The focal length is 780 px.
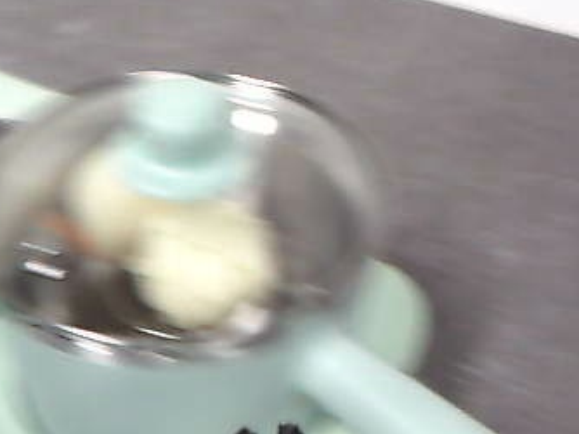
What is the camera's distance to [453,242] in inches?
19.42

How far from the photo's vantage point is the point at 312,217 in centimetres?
33.7

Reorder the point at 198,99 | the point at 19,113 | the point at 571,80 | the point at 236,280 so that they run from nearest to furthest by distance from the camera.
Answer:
the point at 198,99 → the point at 236,280 → the point at 19,113 → the point at 571,80

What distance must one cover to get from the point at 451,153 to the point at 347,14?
204 millimetres

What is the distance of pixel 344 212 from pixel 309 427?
8.8 centimetres

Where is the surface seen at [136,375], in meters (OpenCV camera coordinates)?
(-0.050, 0.052, 0.250)

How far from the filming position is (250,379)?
261 millimetres

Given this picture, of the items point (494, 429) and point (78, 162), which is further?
point (494, 429)

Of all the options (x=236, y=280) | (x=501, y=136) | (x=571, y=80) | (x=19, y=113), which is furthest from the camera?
(x=571, y=80)

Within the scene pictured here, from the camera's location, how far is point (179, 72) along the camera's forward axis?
0.63 m

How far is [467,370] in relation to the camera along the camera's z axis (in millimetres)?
420

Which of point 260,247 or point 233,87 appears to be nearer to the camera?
point 260,247

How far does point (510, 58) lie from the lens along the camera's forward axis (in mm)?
657

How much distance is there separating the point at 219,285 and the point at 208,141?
0.06m

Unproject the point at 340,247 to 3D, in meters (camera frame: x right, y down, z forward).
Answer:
(0.021, 0.012, 0.320)

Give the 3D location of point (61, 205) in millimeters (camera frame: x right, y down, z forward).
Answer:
(-98, -5, 333)

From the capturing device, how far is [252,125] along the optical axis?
1.132 ft

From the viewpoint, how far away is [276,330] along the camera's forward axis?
0.25 meters

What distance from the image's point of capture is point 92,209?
1.084 feet

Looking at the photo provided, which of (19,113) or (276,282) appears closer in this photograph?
(276,282)

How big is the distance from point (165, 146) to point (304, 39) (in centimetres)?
42.6

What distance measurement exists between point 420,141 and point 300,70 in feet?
0.41

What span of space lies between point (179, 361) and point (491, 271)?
279 mm
